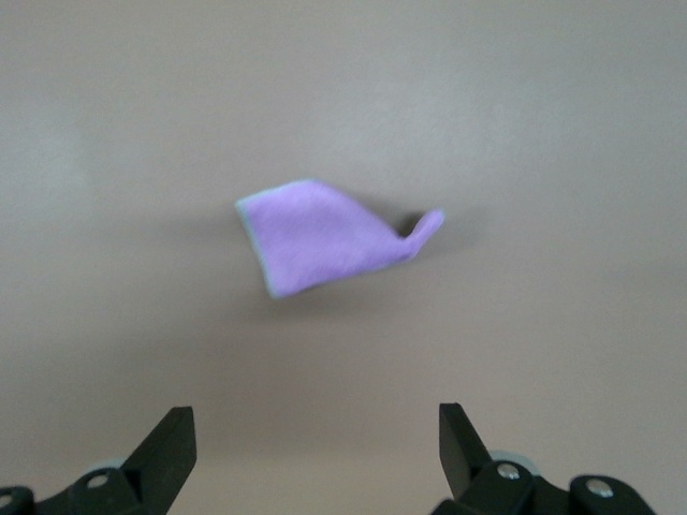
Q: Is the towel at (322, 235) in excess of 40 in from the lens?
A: No
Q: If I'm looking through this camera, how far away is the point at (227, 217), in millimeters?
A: Approximately 473 mm
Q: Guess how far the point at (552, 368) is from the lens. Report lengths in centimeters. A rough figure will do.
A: Approximately 50 cm
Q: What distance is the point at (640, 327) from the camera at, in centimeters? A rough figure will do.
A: Approximately 48 cm
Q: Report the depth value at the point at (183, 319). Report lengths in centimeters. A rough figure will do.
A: Approximately 50 cm
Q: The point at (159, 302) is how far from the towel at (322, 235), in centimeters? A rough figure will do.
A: Approximately 21 cm
